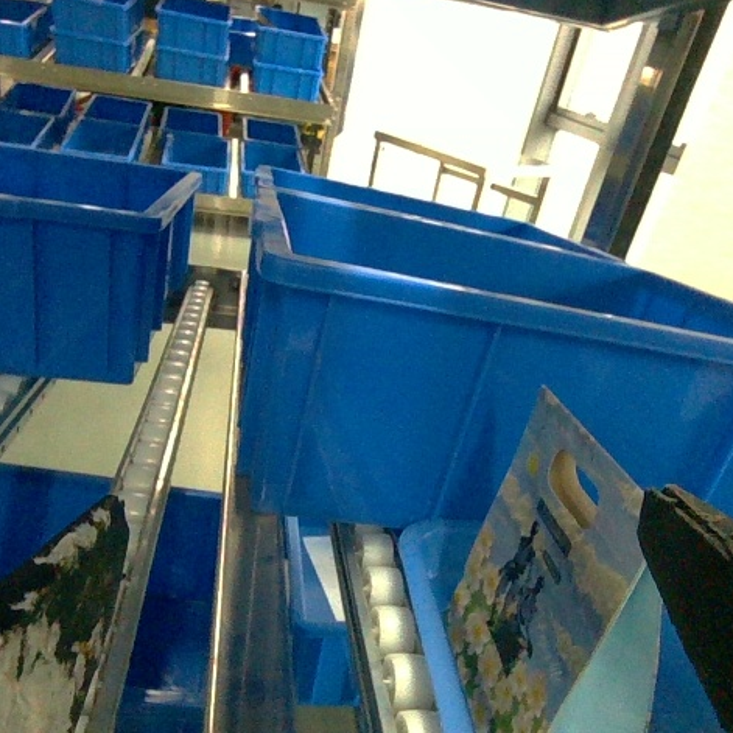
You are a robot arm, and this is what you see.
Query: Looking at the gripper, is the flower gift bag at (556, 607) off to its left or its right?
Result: Right.
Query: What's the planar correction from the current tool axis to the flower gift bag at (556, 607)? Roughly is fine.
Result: Right 3in, down 6in.
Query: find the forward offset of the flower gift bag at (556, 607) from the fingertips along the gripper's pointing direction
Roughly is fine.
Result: 4in.
